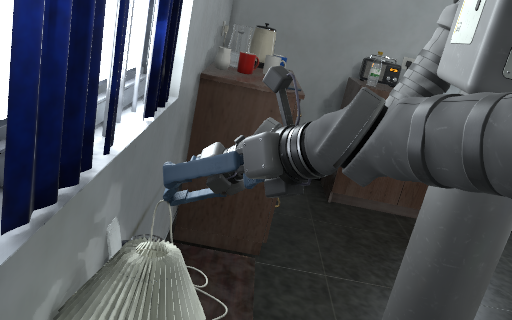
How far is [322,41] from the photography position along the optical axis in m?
3.08

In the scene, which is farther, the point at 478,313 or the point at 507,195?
the point at 478,313

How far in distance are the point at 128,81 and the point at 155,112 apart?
4.61 inches

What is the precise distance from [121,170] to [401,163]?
0.69 metres

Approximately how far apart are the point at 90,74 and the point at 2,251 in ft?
0.99

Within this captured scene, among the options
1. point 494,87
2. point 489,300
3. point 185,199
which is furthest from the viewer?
point 489,300

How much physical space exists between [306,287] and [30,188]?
159.6 centimetres

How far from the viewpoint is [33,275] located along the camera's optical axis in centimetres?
57.9

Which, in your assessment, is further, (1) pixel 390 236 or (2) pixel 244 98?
(1) pixel 390 236

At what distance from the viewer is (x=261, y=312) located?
5.706ft

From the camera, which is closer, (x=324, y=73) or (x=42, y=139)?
(x=42, y=139)

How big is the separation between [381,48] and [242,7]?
3.262 feet

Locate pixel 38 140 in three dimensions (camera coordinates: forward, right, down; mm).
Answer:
(567, -276, -25)

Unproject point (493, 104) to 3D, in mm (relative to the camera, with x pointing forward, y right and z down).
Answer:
(298, 158, -37)

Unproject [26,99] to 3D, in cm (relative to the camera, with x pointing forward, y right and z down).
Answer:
(50.1, -25.7, -6.8)

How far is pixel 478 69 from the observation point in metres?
0.60

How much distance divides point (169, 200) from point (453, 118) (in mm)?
679

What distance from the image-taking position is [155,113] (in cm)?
122.9

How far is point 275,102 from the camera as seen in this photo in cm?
191.7

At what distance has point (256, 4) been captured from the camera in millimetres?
3014

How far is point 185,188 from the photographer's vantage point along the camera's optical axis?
6.711 feet

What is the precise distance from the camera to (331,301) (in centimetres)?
190.8

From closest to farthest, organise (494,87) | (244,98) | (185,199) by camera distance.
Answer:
(494,87) < (185,199) < (244,98)
